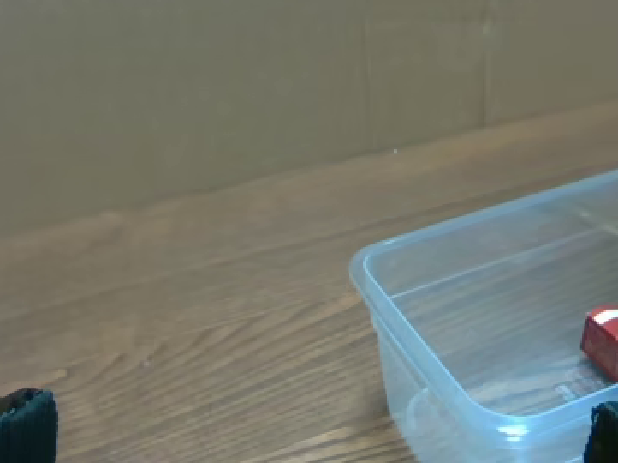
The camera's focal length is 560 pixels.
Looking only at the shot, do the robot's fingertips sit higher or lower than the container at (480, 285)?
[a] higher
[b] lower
[b]
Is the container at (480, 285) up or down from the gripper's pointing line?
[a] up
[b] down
[b]
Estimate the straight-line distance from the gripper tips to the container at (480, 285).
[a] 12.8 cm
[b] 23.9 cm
[b]
